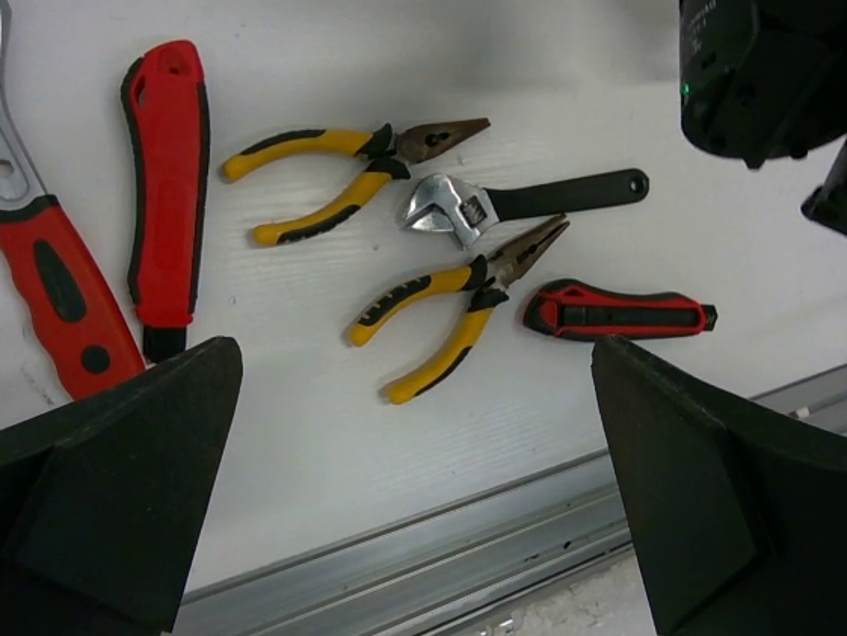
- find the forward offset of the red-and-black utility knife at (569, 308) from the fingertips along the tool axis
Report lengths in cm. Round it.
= 14
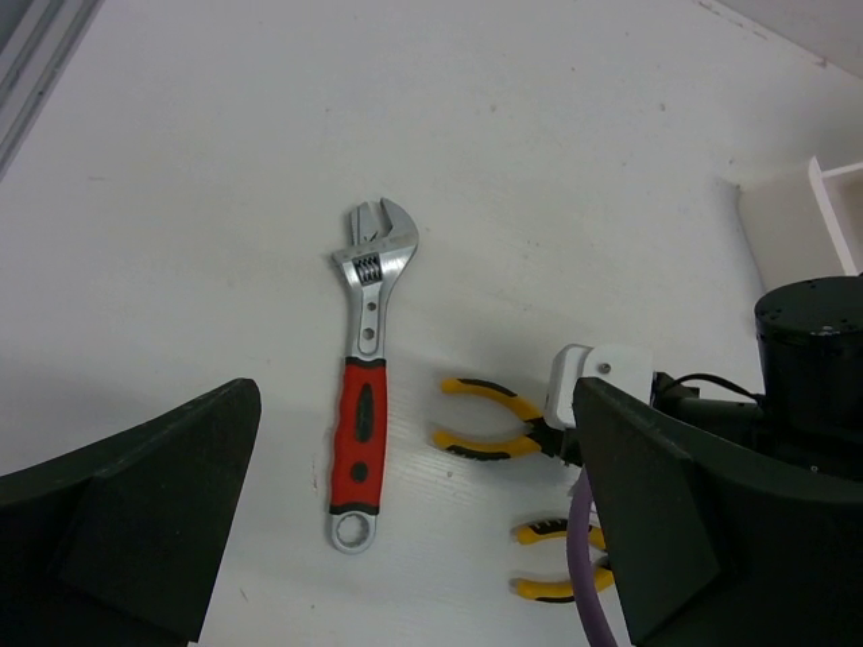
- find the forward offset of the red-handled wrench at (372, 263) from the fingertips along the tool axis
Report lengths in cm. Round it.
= 20
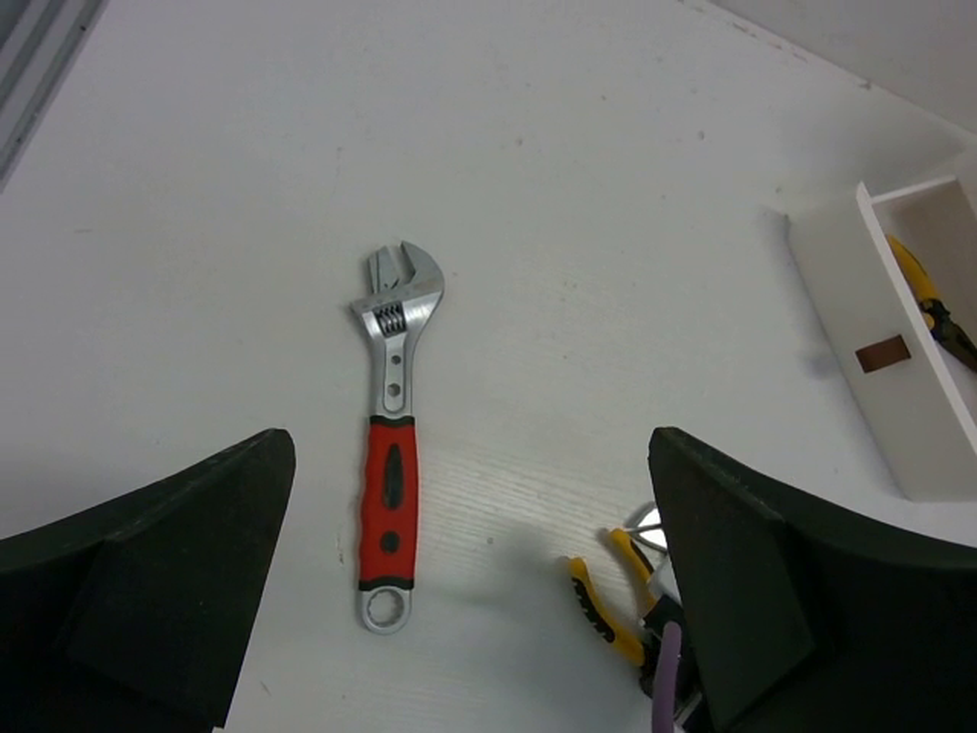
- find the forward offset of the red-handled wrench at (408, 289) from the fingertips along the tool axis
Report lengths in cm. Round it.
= 22
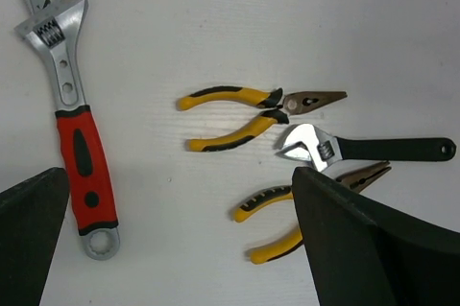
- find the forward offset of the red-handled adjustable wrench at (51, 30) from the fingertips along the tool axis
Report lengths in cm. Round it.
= 18
